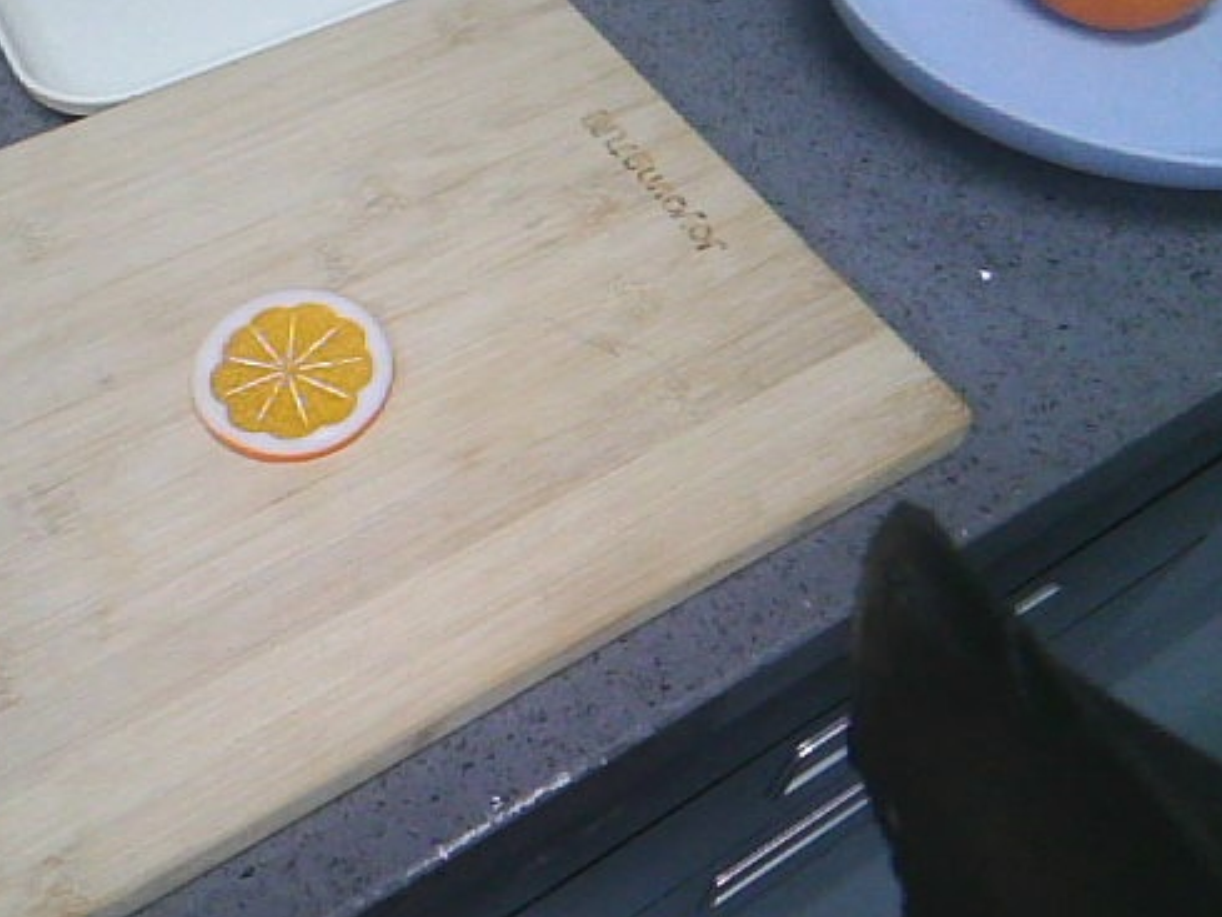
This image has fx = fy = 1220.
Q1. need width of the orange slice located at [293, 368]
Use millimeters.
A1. 56 mm.

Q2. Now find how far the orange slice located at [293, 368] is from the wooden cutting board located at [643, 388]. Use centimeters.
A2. 10.0 cm.

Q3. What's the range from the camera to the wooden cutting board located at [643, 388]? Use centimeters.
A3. 34.6 cm.

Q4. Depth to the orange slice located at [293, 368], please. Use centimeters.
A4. 34.9 cm.

